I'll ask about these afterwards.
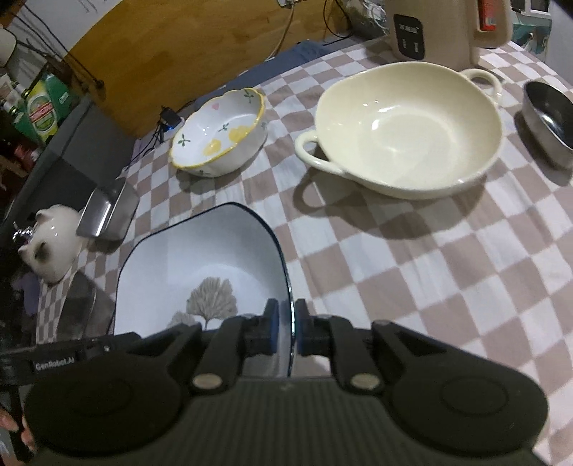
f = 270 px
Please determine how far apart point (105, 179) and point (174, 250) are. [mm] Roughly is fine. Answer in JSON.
{"result_mm": 791}

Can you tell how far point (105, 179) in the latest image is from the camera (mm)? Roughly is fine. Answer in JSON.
{"result_mm": 745}

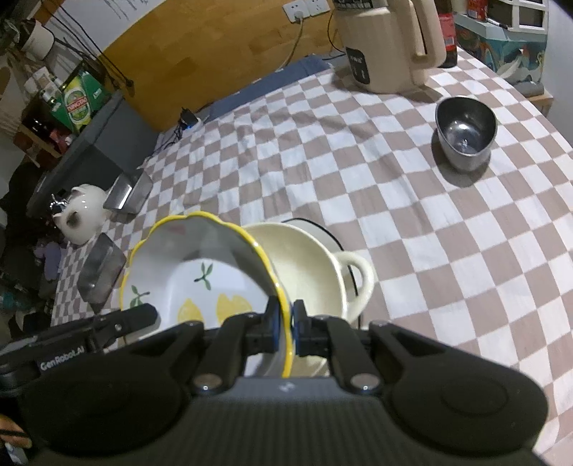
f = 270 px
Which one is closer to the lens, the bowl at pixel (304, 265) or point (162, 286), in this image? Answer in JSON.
{"result": "point (162, 286)"}

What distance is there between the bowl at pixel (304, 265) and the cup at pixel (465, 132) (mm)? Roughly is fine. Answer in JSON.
{"result_mm": 289}

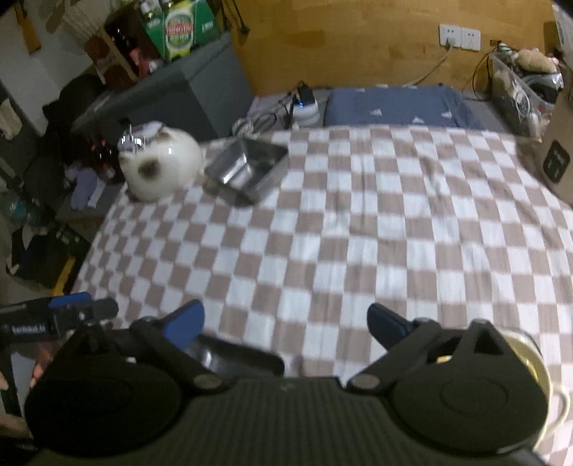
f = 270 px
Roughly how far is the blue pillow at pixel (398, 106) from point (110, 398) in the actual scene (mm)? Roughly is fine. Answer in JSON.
{"result_mm": 946}

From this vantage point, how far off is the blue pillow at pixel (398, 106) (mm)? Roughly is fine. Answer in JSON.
{"result_mm": 741}

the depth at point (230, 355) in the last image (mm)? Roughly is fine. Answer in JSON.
{"result_mm": 301}

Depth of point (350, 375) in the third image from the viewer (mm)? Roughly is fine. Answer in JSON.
{"result_mm": 261}

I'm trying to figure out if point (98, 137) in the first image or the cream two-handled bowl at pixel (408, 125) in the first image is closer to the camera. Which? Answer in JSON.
{"result": "cream two-handled bowl at pixel (408, 125) in the first image"}

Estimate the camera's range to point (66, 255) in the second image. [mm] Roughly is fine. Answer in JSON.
{"result_mm": 634}

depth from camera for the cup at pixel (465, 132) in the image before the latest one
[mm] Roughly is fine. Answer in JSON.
{"result_mm": 281}

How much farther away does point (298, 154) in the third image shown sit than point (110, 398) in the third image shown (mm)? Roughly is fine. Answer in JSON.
{"result_mm": 420}

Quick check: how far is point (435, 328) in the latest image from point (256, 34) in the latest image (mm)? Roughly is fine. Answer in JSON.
{"result_mm": 1107}

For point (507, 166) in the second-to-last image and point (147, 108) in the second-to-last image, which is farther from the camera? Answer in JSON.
{"result": "point (147, 108) in the second-to-last image"}

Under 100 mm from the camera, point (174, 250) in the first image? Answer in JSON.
{"result": false}

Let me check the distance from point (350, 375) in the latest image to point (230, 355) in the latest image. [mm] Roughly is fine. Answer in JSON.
{"result_mm": 144}

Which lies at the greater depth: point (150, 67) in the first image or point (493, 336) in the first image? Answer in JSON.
{"result": "point (150, 67) in the first image"}

